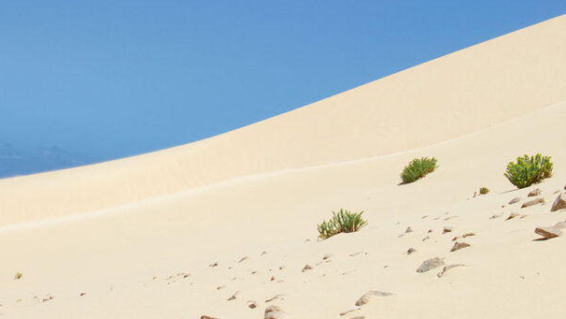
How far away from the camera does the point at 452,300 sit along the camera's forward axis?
5300 millimetres

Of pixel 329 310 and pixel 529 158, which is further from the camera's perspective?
pixel 529 158

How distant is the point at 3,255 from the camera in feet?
51.0

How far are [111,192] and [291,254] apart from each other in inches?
687

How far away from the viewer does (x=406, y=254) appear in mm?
7592

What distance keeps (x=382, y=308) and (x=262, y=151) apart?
77.0 feet

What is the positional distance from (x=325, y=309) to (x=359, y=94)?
1069 inches

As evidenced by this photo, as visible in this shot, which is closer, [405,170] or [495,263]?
[495,263]

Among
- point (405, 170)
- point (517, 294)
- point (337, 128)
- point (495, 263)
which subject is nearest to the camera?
point (517, 294)

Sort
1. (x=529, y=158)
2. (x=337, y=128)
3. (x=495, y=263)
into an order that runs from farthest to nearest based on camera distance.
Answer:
1. (x=337, y=128)
2. (x=529, y=158)
3. (x=495, y=263)

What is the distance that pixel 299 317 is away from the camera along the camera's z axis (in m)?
5.85

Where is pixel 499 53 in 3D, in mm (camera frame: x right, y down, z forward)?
(9988, -4860, 32306)

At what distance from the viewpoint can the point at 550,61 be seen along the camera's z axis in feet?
98.6

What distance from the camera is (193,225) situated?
15714 millimetres

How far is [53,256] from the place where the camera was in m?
14.7

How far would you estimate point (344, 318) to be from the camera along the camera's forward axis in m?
5.50

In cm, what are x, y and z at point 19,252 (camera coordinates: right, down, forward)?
(-586, 206, 1568)

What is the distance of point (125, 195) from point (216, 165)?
4.23 meters

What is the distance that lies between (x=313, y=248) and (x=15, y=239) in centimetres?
1046

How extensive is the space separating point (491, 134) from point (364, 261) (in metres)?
12.7

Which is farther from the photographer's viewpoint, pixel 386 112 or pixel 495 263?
pixel 386 112

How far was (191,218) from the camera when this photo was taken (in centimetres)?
1676

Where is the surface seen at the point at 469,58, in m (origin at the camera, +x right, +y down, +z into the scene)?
(8.82, -4.76, 33.14)
